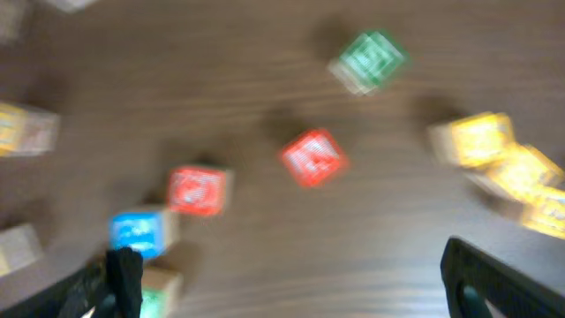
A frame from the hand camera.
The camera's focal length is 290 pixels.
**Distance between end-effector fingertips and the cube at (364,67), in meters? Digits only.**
0.148

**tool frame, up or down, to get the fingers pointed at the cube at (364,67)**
up

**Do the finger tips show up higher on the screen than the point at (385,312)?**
yes

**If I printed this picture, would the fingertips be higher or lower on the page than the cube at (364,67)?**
lower

